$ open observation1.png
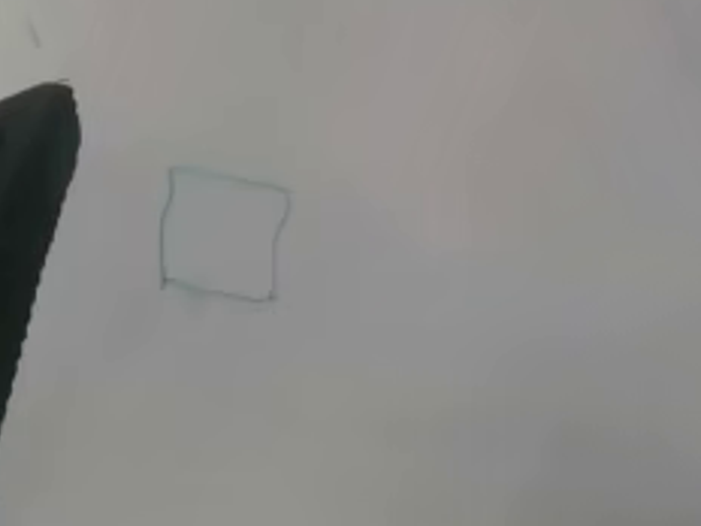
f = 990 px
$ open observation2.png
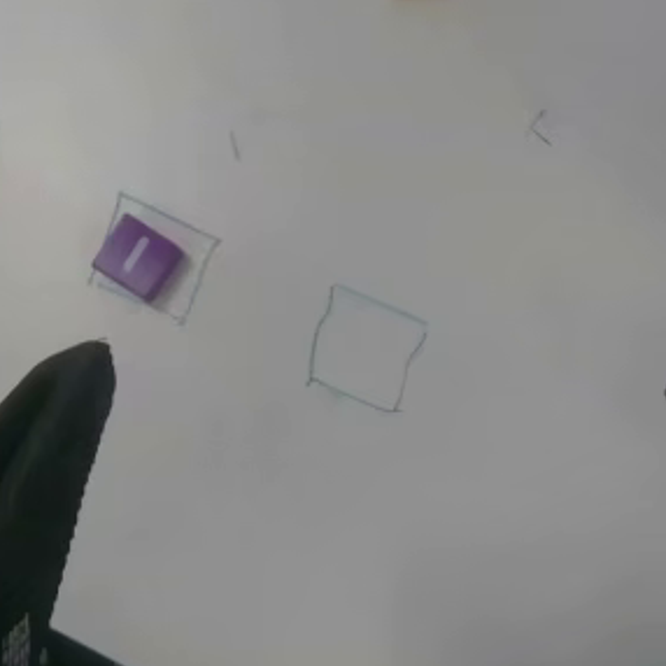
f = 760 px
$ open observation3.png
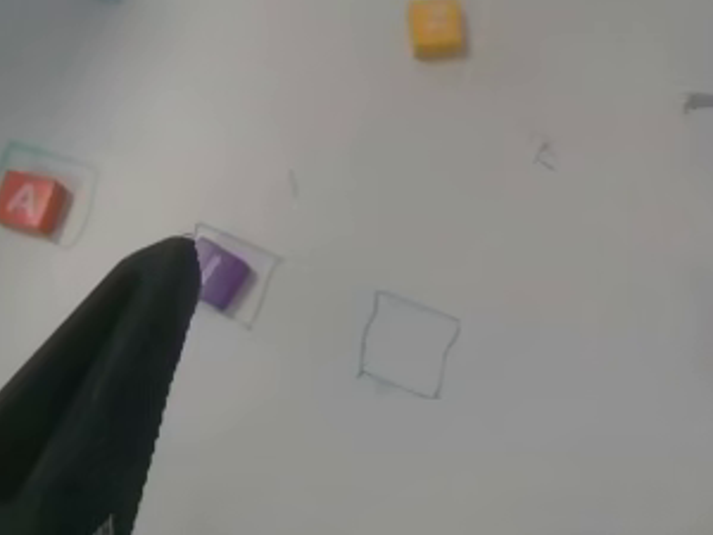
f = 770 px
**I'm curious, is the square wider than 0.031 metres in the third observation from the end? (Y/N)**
Y.

